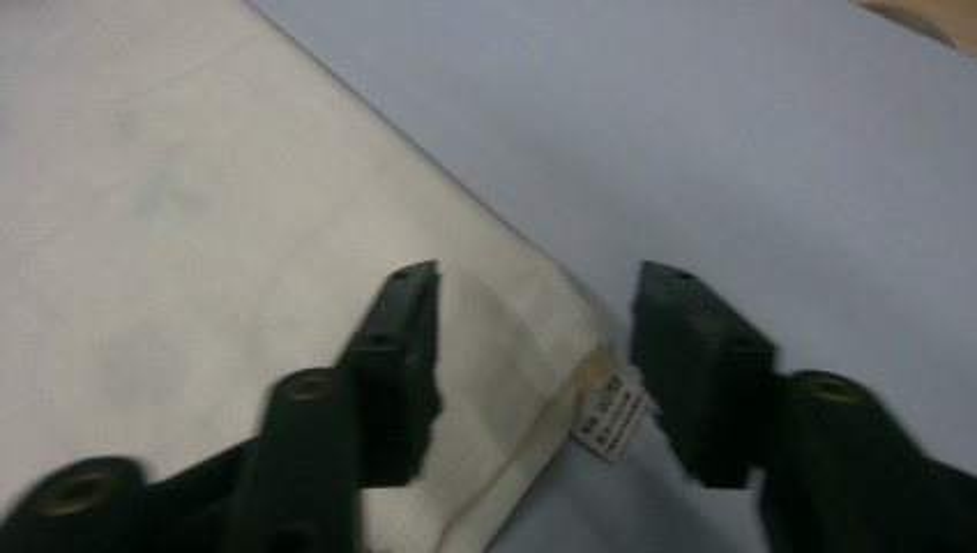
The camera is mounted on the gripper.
Prompt: Is the small white label seen at column 611, row 408's width bigger than 3 cm?
(1) Yes (2) No
Response: (2)

Prompt: Which is at a greater distance from the camera, the cloth seen at column 222, row 201 or the small white label seen at column 611, row 408?
(1) the cloth (2) the small white label
Response: (1)

Prompt: how far is it the small white label seen at column 611, row 408 to the cloth seen at column 222, row 201
(1) 17.6 cm (2) 25.0 cm (3) 8.8 cm (4) 12.4 cm
Response: (4)

Prompt: What is the longest dimension of the small white label seen at column 611, row 408? (in centimetres)
Response: 2.0 cm.

